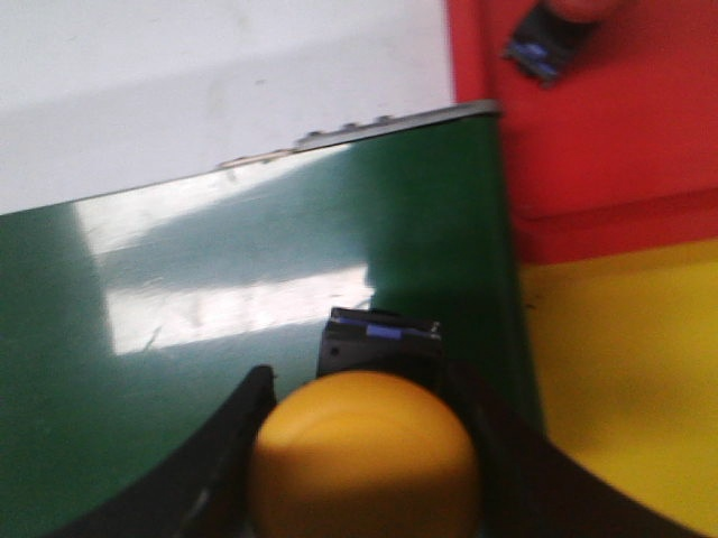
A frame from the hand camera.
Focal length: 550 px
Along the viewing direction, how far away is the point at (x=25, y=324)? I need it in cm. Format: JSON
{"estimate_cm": 22.6}
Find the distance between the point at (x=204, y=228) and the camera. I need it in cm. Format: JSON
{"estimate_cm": 21.9}
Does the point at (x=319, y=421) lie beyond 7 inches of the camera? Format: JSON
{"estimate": false}
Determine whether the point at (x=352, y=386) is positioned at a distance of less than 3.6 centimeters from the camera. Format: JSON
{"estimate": false}
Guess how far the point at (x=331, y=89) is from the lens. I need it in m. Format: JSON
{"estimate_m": 0.290}
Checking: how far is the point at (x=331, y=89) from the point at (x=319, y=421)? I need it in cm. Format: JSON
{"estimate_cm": 23.4}
